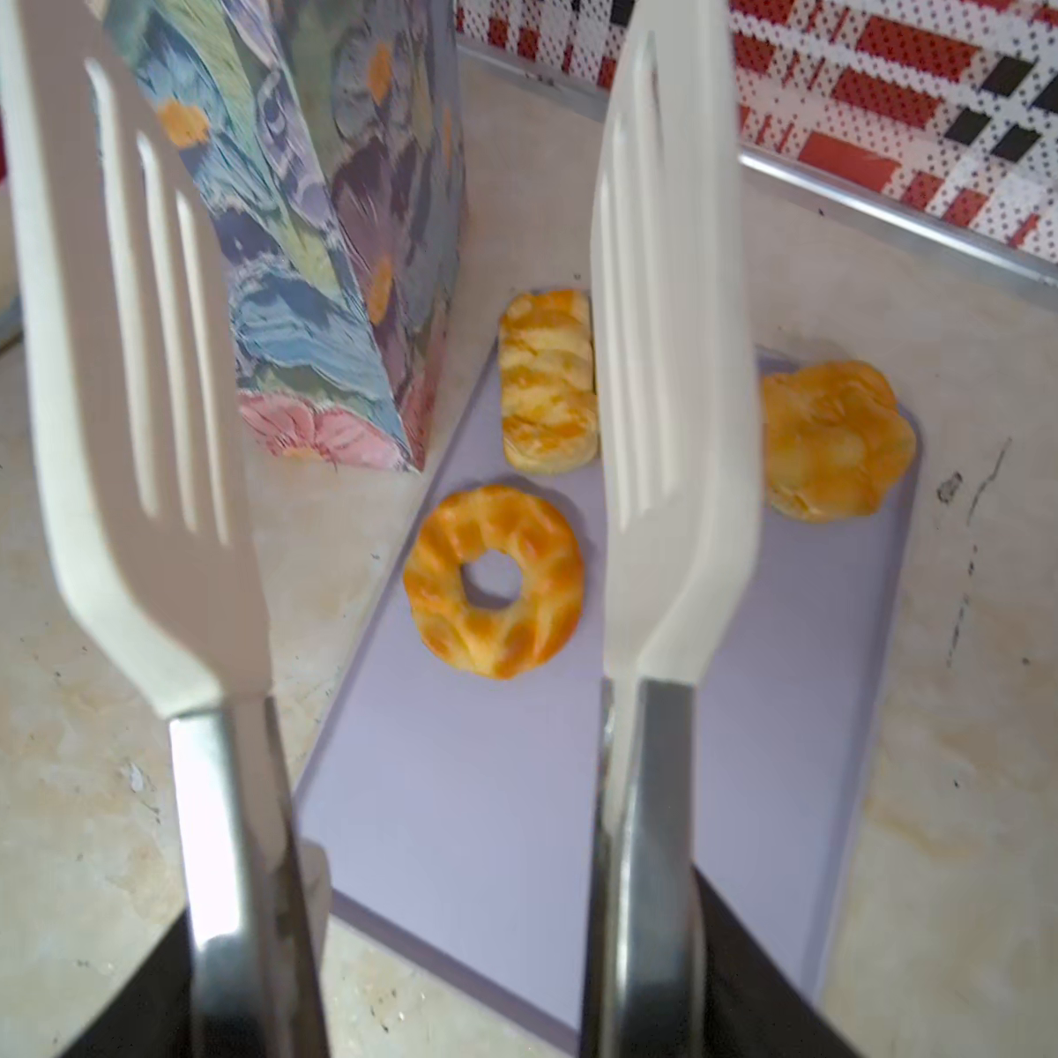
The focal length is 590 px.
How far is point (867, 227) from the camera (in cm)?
42.0
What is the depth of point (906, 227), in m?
0.421
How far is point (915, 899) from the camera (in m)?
0.291
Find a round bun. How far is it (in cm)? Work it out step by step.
Pixel: (506, 641)
Endpoints: (461, 669), (529, 495)
Span in pixels = √((529 − 461)² + (669 − 495)²) = 187 px
Physical span ≈ 10.1 cm
Depth = focal length × physical span / span in pixels = 590 × 10.1 / 187 = 31.9 cm
